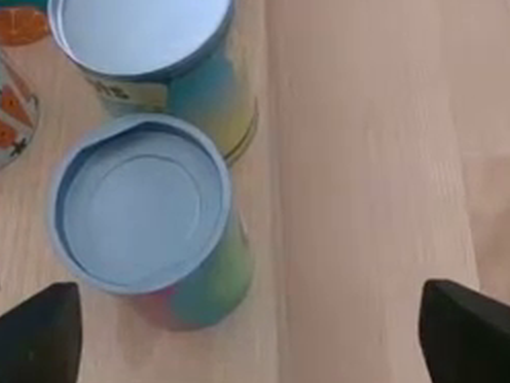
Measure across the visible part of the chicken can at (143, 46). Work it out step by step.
Real size ≈ 5.7 cm
Endpoints: (73, 61), (230, 30)
Apparent size = sqrt((230 - 73)^2 + (61 - 30)^2) = 160 px
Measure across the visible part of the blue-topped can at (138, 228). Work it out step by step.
Real size ≈ 6.1 cm
Endpoints: (57, 251), (232, 202)
Apparent size = sqrt((232 - 57)^2 + (251 - 202)^2) = 182 px
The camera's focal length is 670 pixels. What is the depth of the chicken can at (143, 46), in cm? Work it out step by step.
Depth = focal length * real size / apparent size = 670 * 5.7 / 160 = 23.9 cm
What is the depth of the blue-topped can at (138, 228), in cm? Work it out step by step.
Depth = focal length * real size / apparent size = 670 * 6.1 / 182 = 22.5 cm
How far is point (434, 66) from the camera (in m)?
0.365
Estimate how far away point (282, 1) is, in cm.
39.7
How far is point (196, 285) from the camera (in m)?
0.230
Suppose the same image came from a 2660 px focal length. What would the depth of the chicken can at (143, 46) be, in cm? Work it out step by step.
Depth = focal length * real size / apparent size = 2660 * 5.7 / 160 = 94.8 cm
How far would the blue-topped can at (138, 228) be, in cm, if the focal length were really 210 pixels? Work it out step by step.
Depth = focal length * real size / apparent size = 210 * 6.1 / 182 = 7.0 cm
